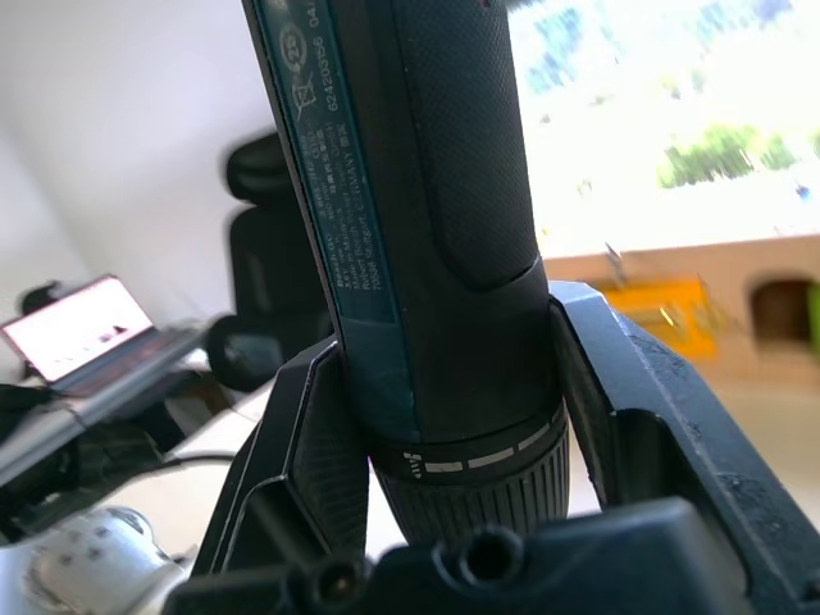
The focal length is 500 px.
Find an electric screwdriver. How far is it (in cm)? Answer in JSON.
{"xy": [393, 95], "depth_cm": 6.5}
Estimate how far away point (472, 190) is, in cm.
6.8
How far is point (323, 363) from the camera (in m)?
0.083
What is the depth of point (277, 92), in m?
0.068
